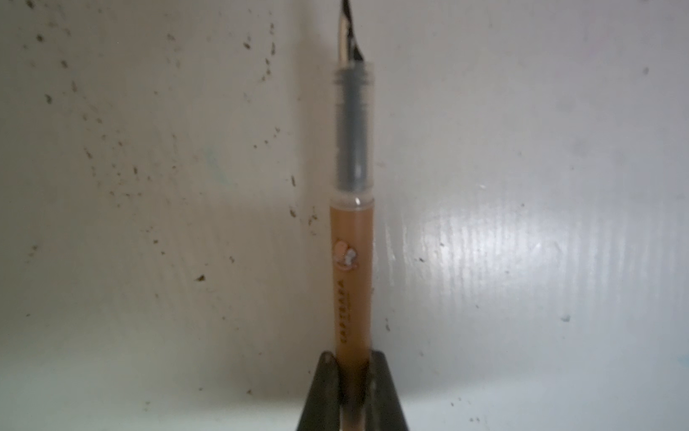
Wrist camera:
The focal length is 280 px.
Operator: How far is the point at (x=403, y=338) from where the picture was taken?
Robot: about 3.9 inches
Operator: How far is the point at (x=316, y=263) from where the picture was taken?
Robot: about 3.7 inches
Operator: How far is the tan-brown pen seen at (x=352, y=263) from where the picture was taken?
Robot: about 3.0 inches
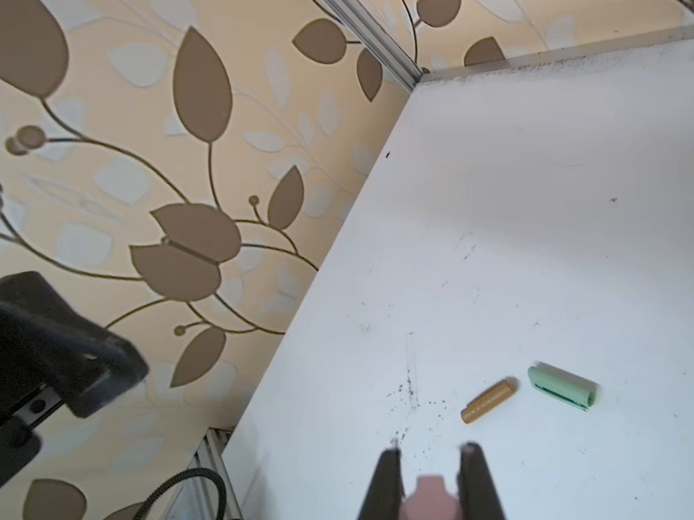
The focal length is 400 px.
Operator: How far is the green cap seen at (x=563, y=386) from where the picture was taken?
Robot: about 12.1 inches
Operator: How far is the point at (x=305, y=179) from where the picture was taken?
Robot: about 30.2 inches
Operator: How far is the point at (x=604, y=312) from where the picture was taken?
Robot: about 12.2 inches
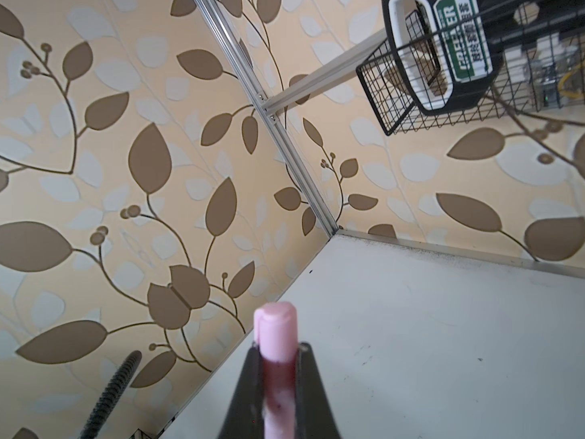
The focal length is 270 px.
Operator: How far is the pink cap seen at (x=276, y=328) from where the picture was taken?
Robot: about 3.3 inches
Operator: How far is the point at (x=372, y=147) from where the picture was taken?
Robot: about 23.5 inches
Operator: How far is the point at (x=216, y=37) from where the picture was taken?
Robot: about 27.0 inches
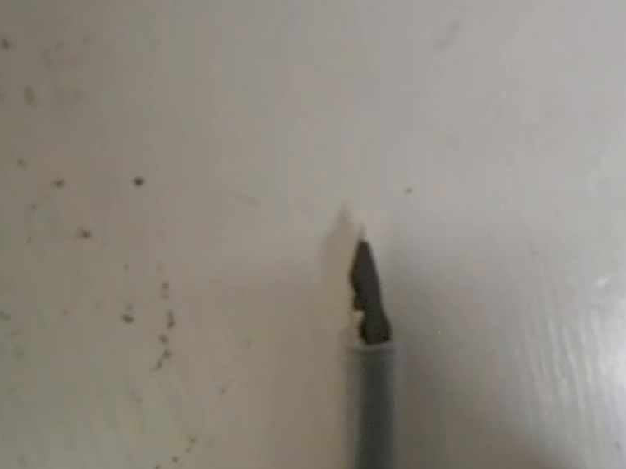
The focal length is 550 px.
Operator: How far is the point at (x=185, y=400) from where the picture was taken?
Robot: about 4.0 inches
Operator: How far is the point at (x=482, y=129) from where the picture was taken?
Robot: about 3.1 inches
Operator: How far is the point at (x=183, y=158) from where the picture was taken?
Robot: about 3.7 inches
